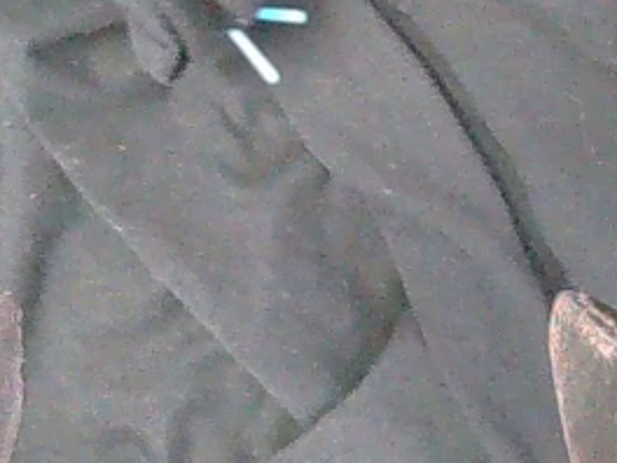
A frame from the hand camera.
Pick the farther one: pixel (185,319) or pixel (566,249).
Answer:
pixel (185,319)
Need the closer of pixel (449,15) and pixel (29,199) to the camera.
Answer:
pixel (449,15)
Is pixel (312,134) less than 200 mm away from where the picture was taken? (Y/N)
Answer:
N.
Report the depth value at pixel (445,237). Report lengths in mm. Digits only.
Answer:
278
